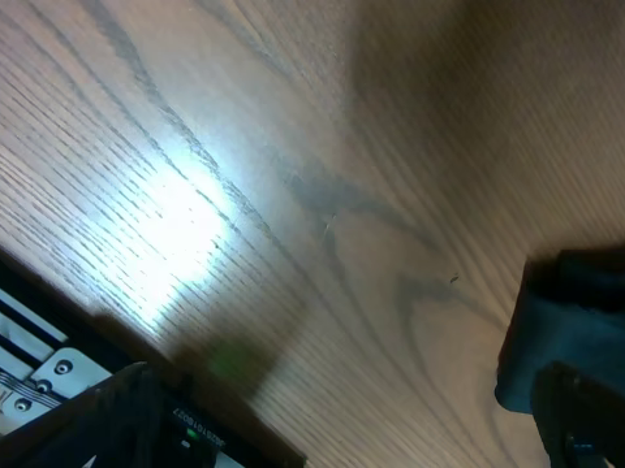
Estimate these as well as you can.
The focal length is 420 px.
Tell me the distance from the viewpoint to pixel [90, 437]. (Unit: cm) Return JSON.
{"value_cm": 7.4}
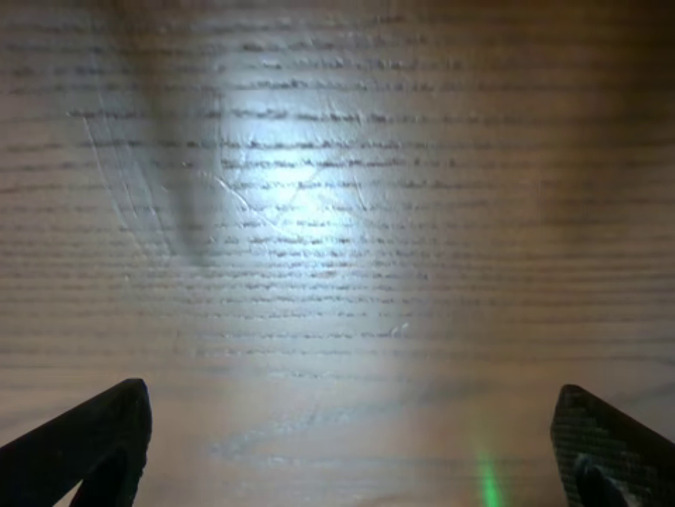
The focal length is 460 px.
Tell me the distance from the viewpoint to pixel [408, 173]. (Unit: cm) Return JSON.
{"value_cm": 9.5}
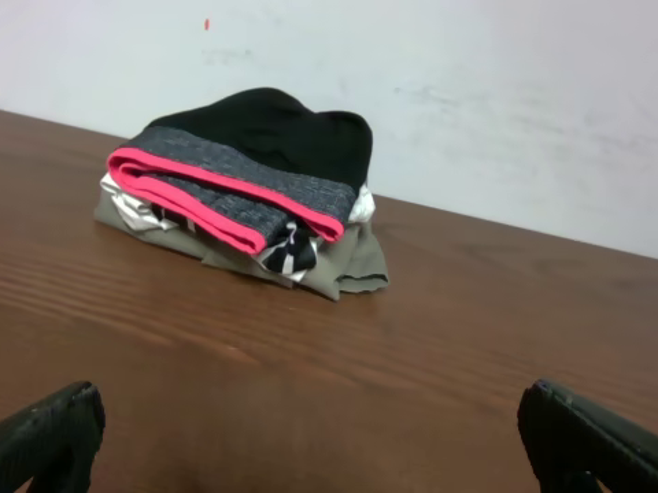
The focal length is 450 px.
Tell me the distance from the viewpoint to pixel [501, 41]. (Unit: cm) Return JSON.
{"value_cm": 51.5}
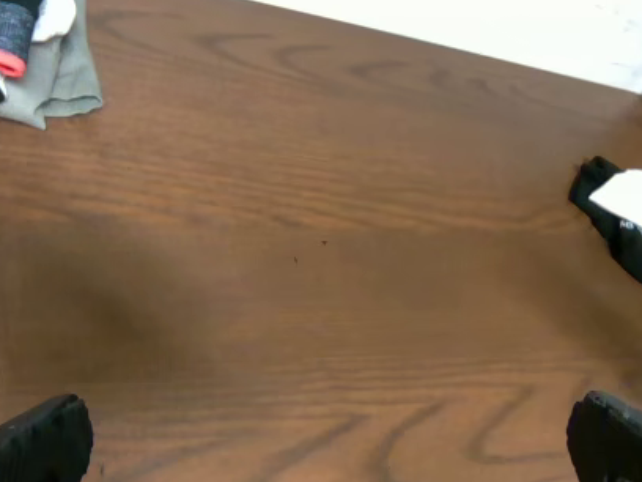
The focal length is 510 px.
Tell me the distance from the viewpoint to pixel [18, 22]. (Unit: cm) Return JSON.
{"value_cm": 36.2}
